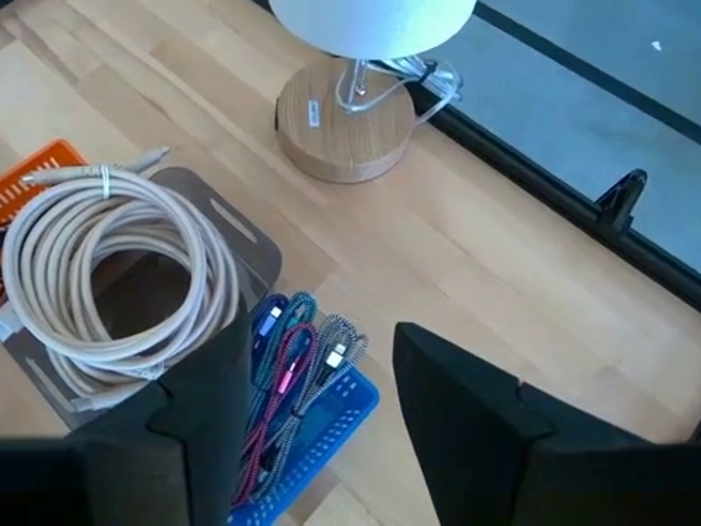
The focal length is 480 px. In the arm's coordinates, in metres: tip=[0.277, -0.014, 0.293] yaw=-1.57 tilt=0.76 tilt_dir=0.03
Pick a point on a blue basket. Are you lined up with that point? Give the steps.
Blue basket: pixel (348, 401)
Spot straight below the gripper: (306, 429)
Offset right in the picture: about 0.034 m
Offset up in the picture: about 0.020 m
Picture right, in the arm's axes = (cos(yaw), sin(yaw)) = (cos(-1.57), sin(-1.57)) = (0.001, -1.000)
Picture up, in the arm's axes = (-sin(yaw), cos(yaw)) = (1.000, 0.001)
Move = offset right * picture right + offset up * picture up = 0.034 * (0.001, -1.000) + 0.020 * (1.000, 0.001) = (0.020, -0.034) m
Goal = tip + move = (0.277, -0.014) + (0.020, -0.034) = (0.297, -0.048) m
Length of the move = sqrt(0.020^2 + (-0.034)^2) = 0.039 m
Lined up (within 0.02 m)? 0.039 >= 0.02, so no
